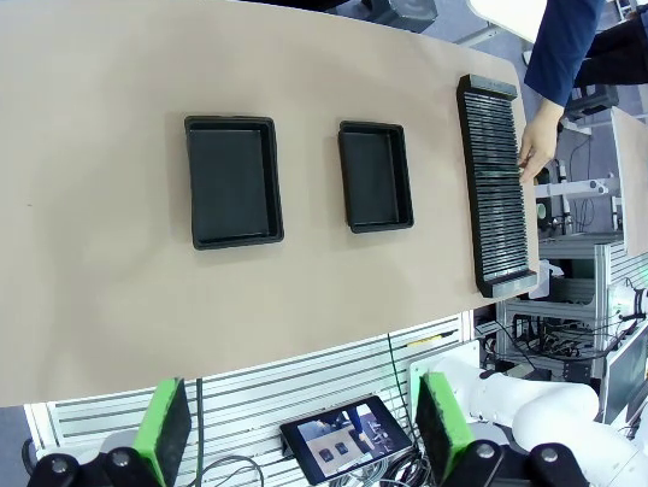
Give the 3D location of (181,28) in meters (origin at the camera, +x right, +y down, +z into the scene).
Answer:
(-0.217, -0.335, 0.594)

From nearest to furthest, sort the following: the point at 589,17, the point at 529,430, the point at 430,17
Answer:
the point at 589,17
the point at 529,430
the point at 430,17

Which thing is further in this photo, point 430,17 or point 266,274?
point 430,17

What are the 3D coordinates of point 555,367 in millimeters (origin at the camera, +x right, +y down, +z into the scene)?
(1189, 620, 1947)

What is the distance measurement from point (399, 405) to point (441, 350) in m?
0.177

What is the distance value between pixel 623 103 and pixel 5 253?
473.0cm

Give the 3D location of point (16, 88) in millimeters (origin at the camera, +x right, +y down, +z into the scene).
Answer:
(-424, -219, 471)

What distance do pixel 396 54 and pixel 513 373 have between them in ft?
6.678

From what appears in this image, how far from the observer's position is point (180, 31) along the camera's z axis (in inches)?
23.34

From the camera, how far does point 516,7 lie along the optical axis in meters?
1.061

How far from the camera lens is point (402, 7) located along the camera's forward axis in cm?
146.4

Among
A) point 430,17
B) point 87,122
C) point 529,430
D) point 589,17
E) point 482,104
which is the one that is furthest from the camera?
point 430,17

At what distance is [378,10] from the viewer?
4.895 feet

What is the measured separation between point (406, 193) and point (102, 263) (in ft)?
1.711

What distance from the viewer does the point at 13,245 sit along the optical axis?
47.7cm

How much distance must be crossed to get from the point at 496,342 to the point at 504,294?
4.819 feet

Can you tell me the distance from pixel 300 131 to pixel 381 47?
264mm

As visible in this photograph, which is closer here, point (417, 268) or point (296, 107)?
point (296, 107)

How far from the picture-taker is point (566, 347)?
225.1cm

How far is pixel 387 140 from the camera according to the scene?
2.582ft

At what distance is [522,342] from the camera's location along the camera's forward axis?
2.179 m

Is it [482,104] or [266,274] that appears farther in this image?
[482,104]

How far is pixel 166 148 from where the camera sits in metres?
0.589
